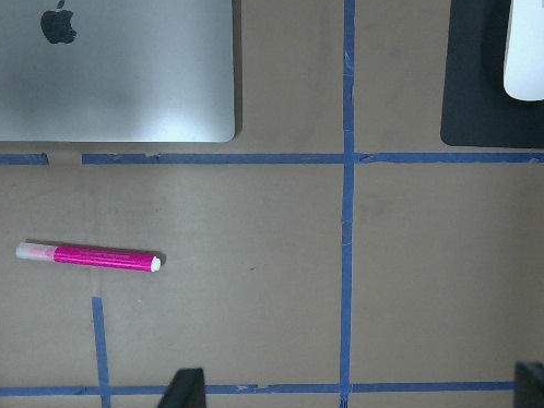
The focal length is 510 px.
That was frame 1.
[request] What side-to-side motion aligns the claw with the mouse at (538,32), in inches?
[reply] 7.1 inches to the right
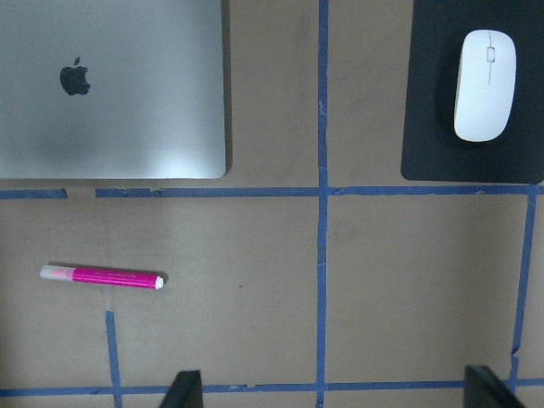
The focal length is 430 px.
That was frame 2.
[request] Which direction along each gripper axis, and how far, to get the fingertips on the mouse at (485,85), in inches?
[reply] 7.1 inches to the right; 6.6 inches up; 12.0 inches forward
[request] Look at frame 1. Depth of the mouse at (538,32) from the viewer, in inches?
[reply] 17.5 inches
